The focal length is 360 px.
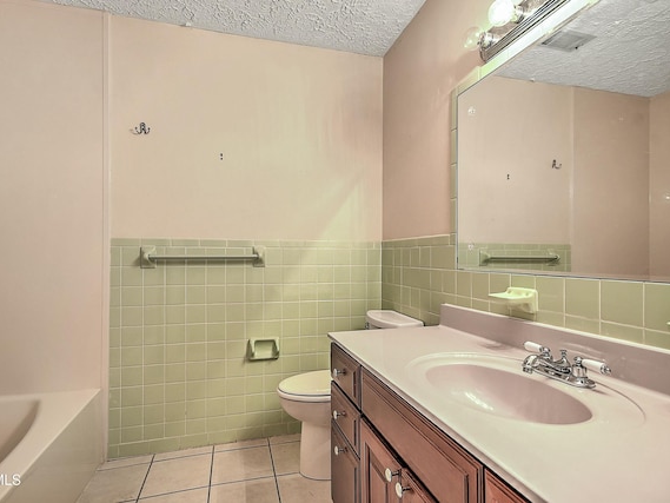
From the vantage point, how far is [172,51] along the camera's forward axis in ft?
6.59

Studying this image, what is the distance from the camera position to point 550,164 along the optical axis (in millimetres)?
1166

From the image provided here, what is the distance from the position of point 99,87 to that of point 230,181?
0.81 m

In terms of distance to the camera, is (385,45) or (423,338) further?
(385,45)

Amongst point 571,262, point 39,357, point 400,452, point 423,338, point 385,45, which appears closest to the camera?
point 400,452

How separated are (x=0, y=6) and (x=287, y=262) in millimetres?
1940

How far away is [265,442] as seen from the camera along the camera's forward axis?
210 centimetres

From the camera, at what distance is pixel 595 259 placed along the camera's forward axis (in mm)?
1010

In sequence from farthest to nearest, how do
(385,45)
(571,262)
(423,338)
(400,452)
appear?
(385,45) > (423,338) > (571,262) > (400,452)

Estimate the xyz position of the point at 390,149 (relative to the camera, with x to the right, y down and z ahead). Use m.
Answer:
(0.34, -0.63, 2.22)

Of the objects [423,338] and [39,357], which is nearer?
[423,338]

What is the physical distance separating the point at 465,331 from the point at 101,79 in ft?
7.25

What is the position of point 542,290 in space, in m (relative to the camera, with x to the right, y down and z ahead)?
(0.67, 0.12, 1.15)

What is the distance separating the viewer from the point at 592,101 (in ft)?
3.37

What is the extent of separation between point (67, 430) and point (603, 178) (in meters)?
2.20

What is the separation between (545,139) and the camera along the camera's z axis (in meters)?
1.19

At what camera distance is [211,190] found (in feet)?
6.76

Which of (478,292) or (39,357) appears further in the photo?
(39,357)

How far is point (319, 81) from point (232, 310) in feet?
4.88

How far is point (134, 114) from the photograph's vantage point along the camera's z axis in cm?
196

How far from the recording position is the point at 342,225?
2273 millimetres

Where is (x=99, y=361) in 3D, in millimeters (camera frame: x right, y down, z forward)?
(-1257, 584, 1919)

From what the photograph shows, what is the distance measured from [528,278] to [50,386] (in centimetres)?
230
